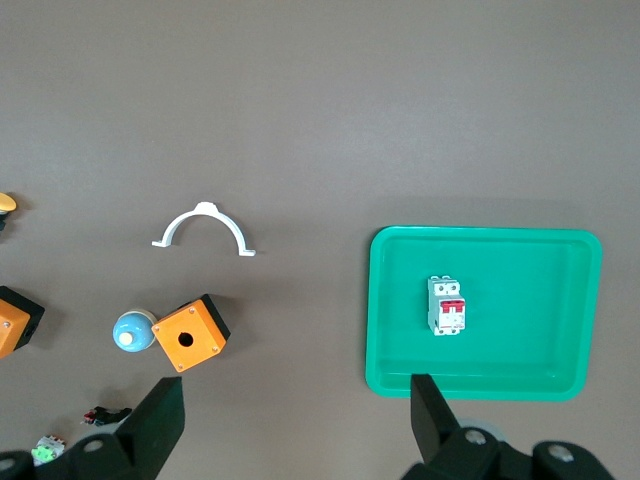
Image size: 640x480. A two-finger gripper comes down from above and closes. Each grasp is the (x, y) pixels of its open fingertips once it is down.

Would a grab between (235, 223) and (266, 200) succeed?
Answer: No

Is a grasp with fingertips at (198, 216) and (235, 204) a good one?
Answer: No

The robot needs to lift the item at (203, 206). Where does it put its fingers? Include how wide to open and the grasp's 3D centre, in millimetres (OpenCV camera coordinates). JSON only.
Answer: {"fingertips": [[206, 221], [207, 195]], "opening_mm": 38, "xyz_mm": [-172, -49, 575]}

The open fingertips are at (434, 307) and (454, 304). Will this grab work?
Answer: No

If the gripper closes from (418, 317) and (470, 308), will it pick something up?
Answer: Yes

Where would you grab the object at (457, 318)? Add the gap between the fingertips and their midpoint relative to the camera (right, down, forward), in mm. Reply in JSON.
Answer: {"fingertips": [[421, 307], [469, 308]], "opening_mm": 69, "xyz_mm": [176, 96, 553]}

